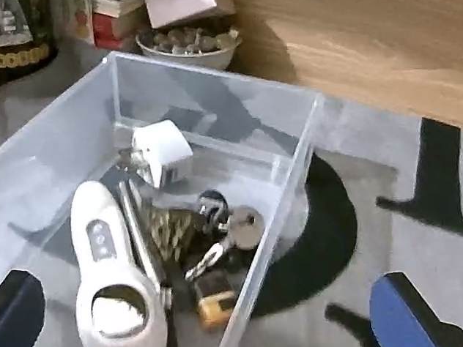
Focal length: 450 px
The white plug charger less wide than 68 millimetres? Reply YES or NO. YES
